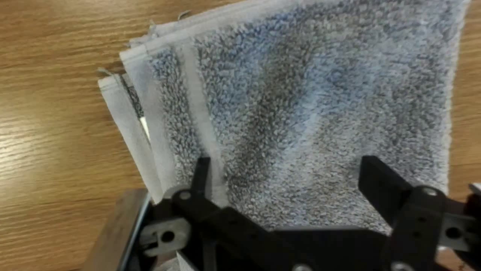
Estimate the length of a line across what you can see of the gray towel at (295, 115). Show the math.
Actual span ~ 19.4 cm
Endpoints: (145, 115), (449, 115)
Span in pixels = 449 - 145 = 304 px
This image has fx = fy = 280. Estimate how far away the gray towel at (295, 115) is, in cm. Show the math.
Depth = focal length * actual span / span in pixels = 280 * 19.4 / 304 = 17.9 cm
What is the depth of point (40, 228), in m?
0.197
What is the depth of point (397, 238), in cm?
8.1
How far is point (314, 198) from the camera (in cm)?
19.6
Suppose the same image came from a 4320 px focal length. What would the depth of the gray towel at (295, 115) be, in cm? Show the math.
Depth = focal length * actual span / span in pixels = 4320 * 19.4 / 304 = 275.7 cm
